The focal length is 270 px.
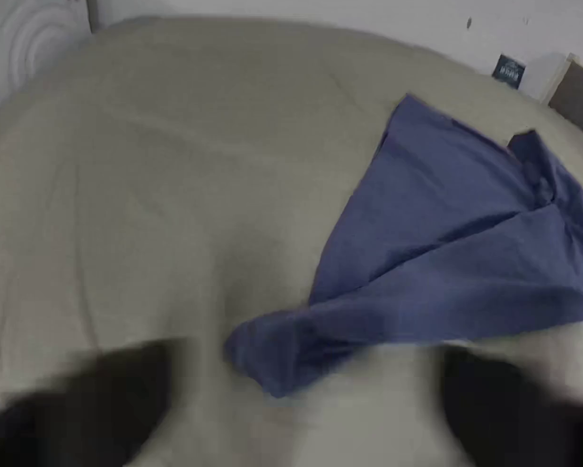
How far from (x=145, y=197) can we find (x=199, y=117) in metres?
0.13

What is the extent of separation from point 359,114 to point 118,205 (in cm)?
30.2

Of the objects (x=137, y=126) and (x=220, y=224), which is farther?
(x=137, y=126)

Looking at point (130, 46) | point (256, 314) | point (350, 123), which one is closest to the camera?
point (256, 314)

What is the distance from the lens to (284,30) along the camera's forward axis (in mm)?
619

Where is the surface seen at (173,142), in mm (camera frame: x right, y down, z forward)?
(-125, -95, 255)

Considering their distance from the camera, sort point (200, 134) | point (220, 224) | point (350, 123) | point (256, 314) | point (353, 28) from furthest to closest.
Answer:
point (353, 28) > point (350, 123) > point (200, 134) > point (220, 224) > point (256, 314)

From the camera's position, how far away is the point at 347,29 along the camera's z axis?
2.604 ft

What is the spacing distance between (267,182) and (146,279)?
129 millimetres

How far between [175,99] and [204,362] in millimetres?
316

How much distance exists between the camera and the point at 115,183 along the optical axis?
218mm

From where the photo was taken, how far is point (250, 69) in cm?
38.1

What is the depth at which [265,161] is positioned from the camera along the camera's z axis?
9.82 inches

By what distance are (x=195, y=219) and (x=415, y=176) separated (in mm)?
218

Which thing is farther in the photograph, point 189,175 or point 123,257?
point 189,175

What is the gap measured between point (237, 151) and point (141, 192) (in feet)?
0.33

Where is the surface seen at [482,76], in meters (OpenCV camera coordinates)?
(0.702, -0.585, 0.710)

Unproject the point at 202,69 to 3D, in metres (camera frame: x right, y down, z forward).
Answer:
(-0.150, -0.266, 0.372)

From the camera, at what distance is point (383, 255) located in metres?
0.20

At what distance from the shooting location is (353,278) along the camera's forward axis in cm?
18.8

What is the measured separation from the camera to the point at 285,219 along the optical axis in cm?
21.3

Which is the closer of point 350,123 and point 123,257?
point 123,257

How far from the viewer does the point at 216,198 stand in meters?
0.22
